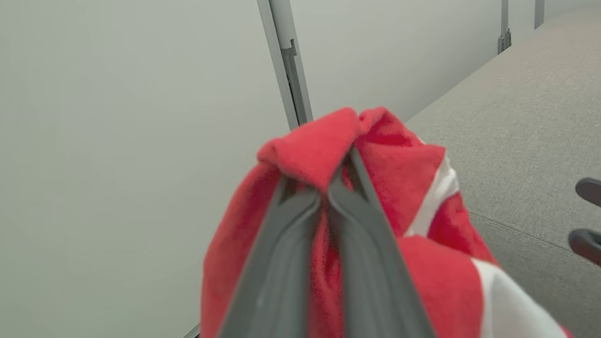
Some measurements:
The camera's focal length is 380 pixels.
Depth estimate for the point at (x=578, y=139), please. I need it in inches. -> Approx. 18.5 in.
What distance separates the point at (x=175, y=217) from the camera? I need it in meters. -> Approx. 0.666 m.
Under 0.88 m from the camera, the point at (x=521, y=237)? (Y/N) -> Y.
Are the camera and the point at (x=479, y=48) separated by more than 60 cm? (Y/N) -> Y.
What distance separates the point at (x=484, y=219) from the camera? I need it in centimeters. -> Approx. 44.8 cm.
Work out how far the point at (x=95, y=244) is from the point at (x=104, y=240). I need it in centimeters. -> Approx. 1.3 cm.
